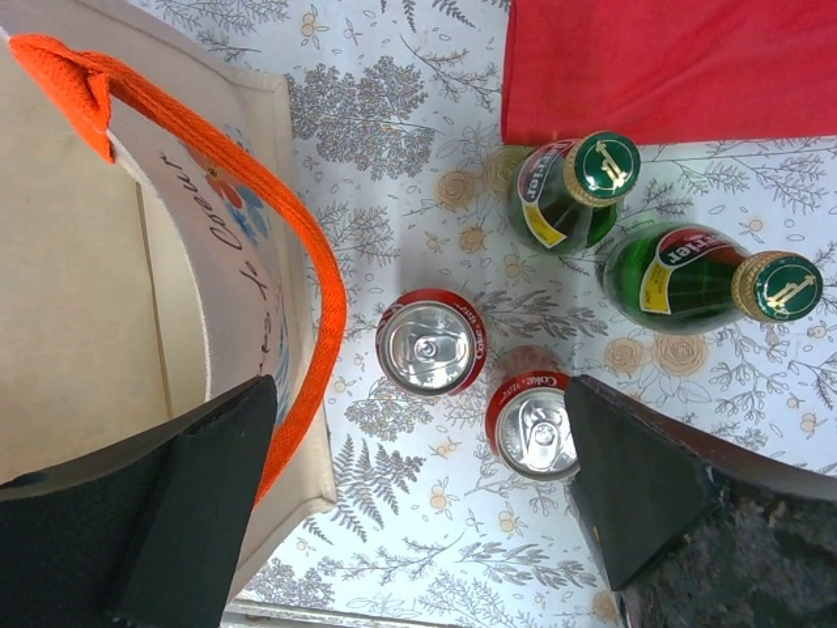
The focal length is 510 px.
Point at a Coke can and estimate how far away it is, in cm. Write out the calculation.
Location: (432, 332)
Opposite edges: (375, 342), (485, 342)
Size in pixels = 485 - 375 = 110 px
Actual size ~ 6.2 cm
Distance = focal length * actual size / size in pixels = 510 * 6.2 / 110 = 28.7 cm
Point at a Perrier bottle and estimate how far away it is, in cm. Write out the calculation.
Location: (675, 278)
Opposite edges: (712, 229), (712, 329)
Size in pixels = 329 - 229 = 100 px
Actual size ~ 5.1 cm
Distance = focal length * actual size / size in pixels = 510 * 5.1 / 100 = 26.0 cm
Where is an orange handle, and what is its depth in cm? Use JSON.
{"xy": [80, 81], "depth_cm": 15.4}
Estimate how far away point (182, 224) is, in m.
0.173
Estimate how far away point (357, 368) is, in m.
0.410
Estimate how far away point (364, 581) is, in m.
0.429
